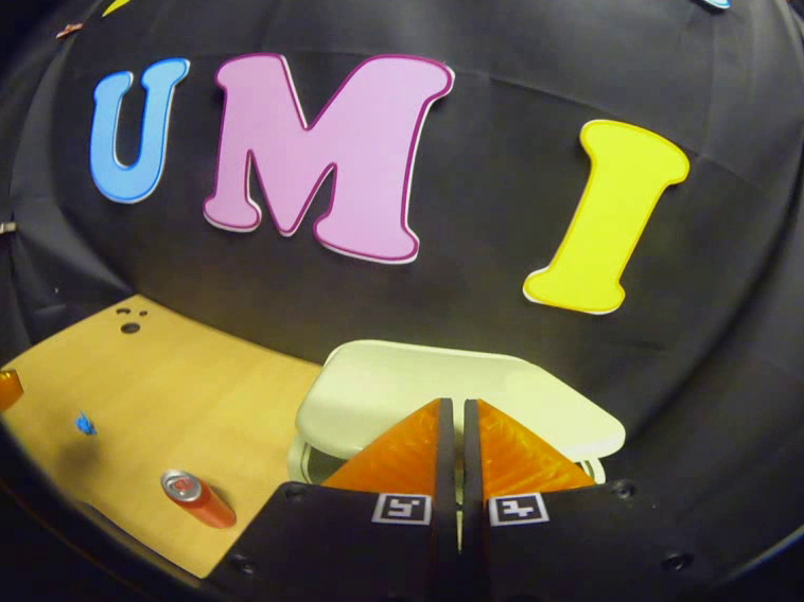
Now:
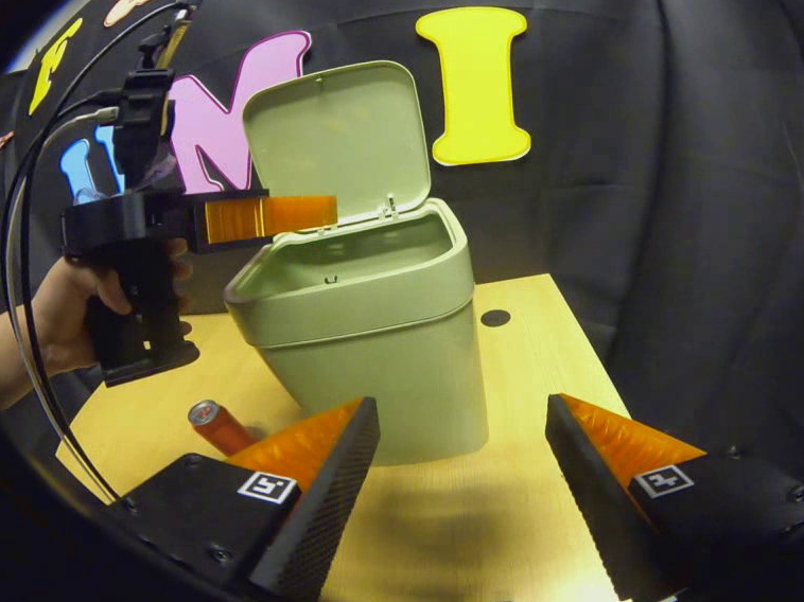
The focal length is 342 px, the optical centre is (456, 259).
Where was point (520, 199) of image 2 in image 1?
[578, 347]
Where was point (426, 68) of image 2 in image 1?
[566, 183]
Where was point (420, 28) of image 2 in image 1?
[585, 134]
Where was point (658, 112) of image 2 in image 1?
[740, 295]
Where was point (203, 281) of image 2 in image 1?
[192, 290]
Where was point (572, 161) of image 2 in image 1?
[642, 323]
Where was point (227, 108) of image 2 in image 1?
[308, 123]
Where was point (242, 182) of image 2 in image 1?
[288, 222]
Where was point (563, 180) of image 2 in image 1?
[627, 338]
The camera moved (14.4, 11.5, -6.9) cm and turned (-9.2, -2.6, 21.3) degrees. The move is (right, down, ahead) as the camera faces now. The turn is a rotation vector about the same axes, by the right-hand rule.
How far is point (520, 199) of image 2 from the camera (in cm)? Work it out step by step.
Same point in image 1: (578, 347)
Lens distortion: too large to triangulate
Depth by eye ≈ 61.0 cm
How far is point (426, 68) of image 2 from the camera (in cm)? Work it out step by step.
Same point in image 1: (566, 183)
Lens distortion: too large to triangulate
Depth by eye ≈ 44.9 cm
